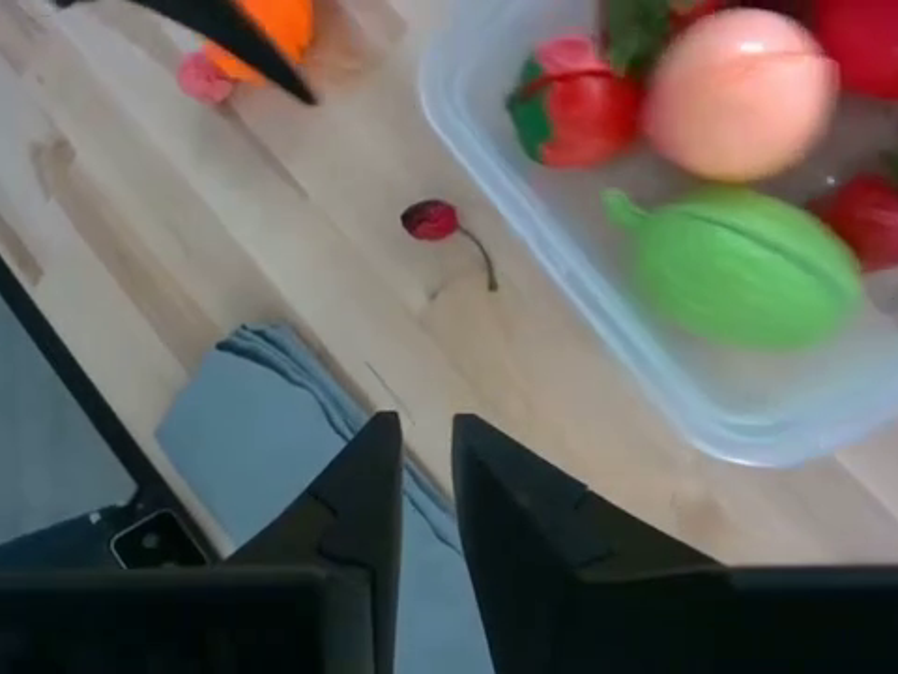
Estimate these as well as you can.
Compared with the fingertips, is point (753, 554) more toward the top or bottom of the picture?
bottom
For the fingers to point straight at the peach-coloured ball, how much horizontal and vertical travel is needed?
96 millimeters to the right / 64 millimeters up
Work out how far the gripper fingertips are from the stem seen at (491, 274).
about 166 millimeters
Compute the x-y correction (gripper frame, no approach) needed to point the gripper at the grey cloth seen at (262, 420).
71 millimeters to the left / 91 millimeters down
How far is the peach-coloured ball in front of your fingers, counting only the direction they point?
about 97 millimeters
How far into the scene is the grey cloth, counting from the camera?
about 305 millimeters
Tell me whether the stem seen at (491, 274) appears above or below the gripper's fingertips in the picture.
above
